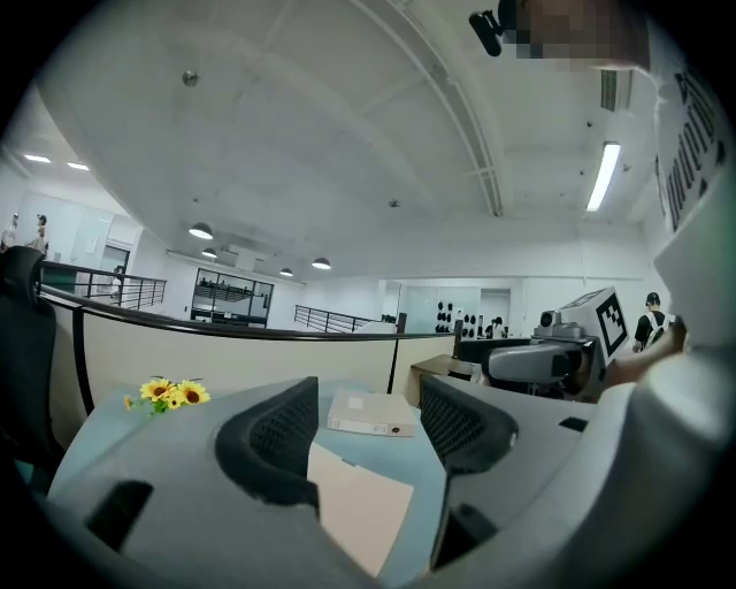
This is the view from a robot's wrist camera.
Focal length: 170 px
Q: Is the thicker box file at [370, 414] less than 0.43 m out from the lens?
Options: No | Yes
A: No
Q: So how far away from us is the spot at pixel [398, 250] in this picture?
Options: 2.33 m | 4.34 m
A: 4.34 m
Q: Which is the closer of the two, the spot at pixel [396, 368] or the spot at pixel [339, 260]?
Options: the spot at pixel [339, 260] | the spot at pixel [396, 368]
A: the spot at pixel [396, 368]
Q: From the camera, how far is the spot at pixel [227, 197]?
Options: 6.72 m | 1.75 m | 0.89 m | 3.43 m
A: 3.43 m
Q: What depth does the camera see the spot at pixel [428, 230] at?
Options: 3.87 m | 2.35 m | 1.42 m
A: 3.87 m
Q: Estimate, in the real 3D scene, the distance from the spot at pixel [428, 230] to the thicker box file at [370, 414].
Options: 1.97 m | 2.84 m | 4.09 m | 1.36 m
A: 4.09 m
